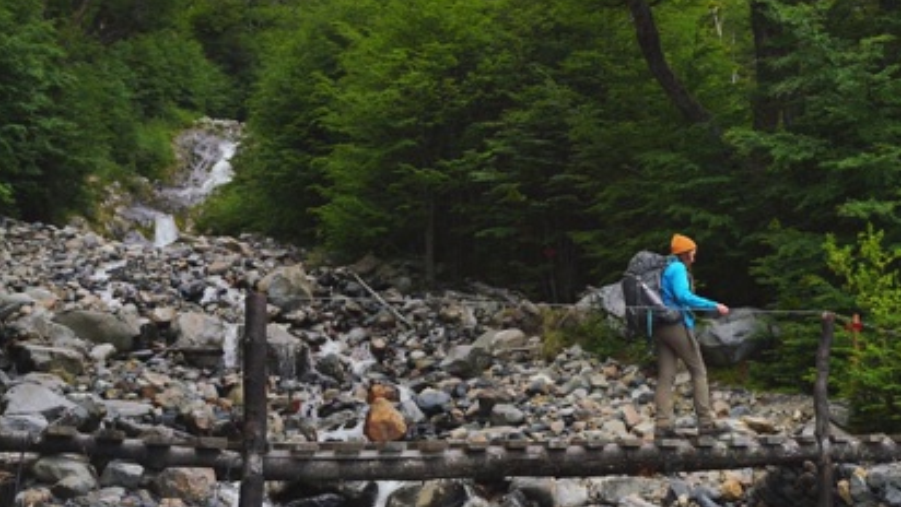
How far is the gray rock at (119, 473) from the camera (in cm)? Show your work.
Edges: (102, 472), (143, 477)
Real span ≈ 35.4 cm
Apparent span = √((143 - 102)² + (477 - 472)²) = 41 px
Focal length ≈ 850 px
Depth = focal length · real span / apparent span = 850 · 35.4 / 41 = 733.9 cm
